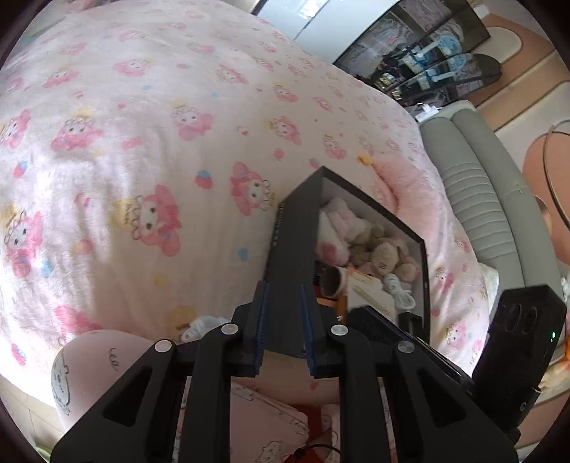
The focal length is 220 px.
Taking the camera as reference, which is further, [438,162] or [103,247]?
[438,162]

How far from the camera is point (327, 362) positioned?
65 mm

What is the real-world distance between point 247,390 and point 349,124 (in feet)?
2.497

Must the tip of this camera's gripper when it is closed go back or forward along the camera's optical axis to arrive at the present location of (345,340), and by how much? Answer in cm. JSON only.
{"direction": "back", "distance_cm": 6.0}

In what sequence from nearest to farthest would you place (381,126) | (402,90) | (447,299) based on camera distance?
(447,299)
(381,126)
(402,90)

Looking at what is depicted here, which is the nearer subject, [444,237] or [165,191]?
[165,191]

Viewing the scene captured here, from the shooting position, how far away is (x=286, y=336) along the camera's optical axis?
207 mm

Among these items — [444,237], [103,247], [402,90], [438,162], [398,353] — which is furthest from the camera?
[402,90]

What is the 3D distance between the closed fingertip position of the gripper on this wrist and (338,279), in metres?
0.156

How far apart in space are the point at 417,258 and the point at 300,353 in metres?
0.350

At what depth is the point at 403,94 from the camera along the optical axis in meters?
1.566

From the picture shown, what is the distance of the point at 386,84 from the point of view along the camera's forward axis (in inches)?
60.15

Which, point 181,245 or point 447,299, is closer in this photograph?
point 181,245

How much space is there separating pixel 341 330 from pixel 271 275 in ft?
0.693

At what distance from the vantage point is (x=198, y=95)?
0.346 meters

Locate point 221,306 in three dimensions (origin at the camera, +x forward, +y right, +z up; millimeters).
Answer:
(250, -77, -91)

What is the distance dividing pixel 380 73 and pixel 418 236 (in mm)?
1877

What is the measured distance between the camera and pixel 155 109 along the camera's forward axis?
0.927 feet

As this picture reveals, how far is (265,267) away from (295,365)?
0.157 meters

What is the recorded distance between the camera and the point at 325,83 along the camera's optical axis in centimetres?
73.4

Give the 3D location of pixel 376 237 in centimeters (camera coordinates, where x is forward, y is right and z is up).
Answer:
(35.4, 16.0, -0.9)

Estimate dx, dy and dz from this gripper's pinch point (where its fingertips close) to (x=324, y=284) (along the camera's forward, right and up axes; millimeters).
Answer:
(157, 55, -36)

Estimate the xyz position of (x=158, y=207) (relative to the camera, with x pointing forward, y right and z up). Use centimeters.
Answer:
(24.3, -15.8, 3.1)

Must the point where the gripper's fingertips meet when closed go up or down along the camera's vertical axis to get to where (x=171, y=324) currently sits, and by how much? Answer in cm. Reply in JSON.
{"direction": "down", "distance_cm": 6.9}

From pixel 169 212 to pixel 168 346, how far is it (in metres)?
0.222

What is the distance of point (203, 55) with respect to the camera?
0.400 metres

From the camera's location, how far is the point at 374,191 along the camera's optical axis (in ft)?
1.833
